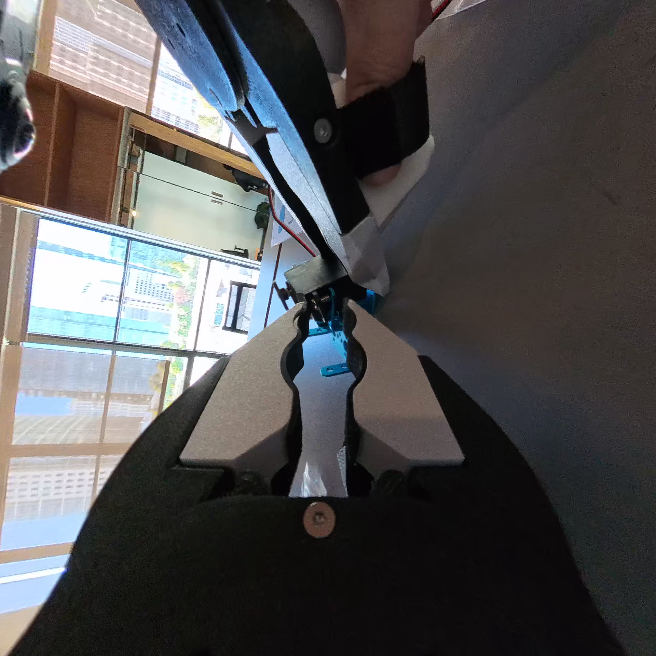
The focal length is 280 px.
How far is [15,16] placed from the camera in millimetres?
65

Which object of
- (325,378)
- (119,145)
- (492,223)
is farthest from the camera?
(119,145)

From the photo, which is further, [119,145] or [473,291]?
[119,145]

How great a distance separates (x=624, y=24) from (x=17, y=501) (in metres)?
4.738

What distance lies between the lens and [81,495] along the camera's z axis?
310.8 centimetres

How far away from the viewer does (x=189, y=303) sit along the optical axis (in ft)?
10.673

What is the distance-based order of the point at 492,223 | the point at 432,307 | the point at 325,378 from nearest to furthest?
the point at 492,223
the point at 432,307
the point at 325,378

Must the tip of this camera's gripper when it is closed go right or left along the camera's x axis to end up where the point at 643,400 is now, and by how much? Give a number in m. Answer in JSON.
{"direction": "right", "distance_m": 0.076}

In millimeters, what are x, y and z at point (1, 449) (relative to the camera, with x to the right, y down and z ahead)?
(-3251, 1208, 2738)

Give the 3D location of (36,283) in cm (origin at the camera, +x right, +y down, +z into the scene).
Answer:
(-278.2, -42.3, 262.9)

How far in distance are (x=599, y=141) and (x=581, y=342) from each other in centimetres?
6.0

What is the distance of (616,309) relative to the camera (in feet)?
0.239

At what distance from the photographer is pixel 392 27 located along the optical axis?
7.5 cm

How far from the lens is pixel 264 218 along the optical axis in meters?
4.223

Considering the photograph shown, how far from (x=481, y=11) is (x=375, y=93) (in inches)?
4.34

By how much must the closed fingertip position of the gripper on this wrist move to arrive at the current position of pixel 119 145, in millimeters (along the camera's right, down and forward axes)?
(-1726, -1497, 2126)

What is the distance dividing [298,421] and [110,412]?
156.03 inches

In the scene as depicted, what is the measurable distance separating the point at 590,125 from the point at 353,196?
7.4 centimetres

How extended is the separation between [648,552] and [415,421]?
0.184 feet

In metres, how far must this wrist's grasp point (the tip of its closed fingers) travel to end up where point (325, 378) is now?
0.091

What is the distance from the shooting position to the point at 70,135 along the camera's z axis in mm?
2311

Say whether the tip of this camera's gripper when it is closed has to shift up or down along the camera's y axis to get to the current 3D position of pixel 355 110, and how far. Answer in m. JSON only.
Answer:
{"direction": "up", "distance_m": 0.056}

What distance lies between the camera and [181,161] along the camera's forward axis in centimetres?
356.2

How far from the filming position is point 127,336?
119.93 inches

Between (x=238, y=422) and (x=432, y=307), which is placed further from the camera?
(x=432, y=307)

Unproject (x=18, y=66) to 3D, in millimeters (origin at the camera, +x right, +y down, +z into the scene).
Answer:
(-82, -69, 73)

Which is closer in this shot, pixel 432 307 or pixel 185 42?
pixel 185 42
